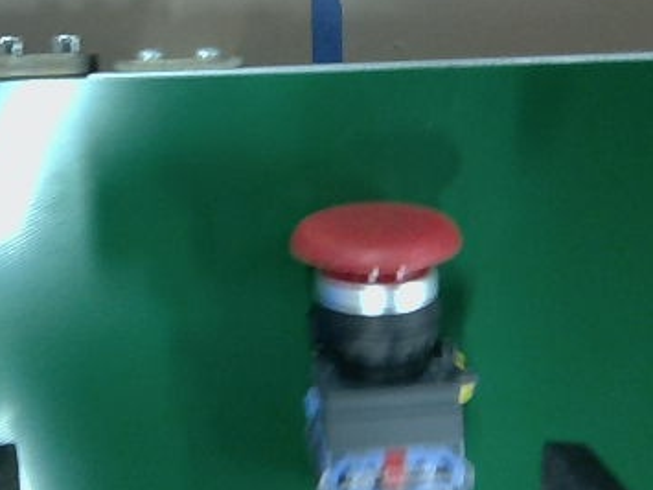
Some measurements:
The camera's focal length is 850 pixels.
The length of the red button located at column 357, row 242 is what in inches?
=> ~1.7 inches
Work out how far the red button located at column 357, row 242 is from the camera's viewpoint. In inches, please.
=> ~8.2 inches
